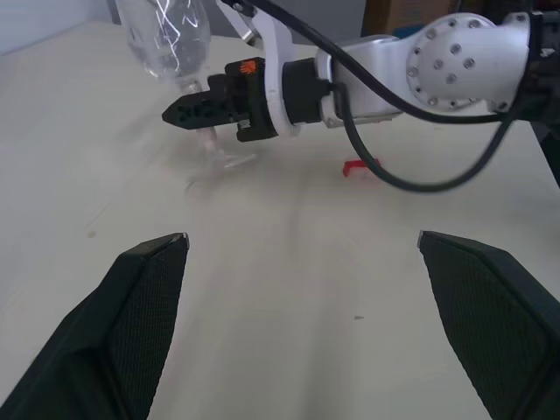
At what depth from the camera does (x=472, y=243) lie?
3.25 inches

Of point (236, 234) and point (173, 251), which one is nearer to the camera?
point (173, 251)

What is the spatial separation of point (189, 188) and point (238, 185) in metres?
0.045

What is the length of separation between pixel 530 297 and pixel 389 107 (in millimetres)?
197

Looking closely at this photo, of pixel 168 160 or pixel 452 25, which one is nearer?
pixel 452 25

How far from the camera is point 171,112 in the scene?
0.278 meters

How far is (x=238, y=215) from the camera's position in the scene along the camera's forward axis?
29.3cm

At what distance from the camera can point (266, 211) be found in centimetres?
29.7

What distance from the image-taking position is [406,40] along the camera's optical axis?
224mm

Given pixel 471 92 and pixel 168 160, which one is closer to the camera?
pixel 471 92

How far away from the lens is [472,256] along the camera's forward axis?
0.077 metres

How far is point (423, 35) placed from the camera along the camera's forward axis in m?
0.217

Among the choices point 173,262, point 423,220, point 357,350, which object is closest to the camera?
point 173,262

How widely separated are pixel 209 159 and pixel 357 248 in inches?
6.73

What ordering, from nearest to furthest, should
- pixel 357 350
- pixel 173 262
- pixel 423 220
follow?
pixel 173 262, pixel 357 350, pixel 423 220

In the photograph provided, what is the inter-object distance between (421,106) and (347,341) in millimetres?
164

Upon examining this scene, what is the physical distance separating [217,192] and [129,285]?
25.1cm

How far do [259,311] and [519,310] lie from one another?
7.16 inches

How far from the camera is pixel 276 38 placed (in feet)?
0.759

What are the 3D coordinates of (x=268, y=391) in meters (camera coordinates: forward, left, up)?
(0.191, 0.007, -0.101)

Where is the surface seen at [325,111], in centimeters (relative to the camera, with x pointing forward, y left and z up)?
(24.6, -3.3, 7.1)

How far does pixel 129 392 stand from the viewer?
64 millimetres

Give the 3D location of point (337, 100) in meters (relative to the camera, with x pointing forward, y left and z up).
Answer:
(0.236, -0.039, 0.076)
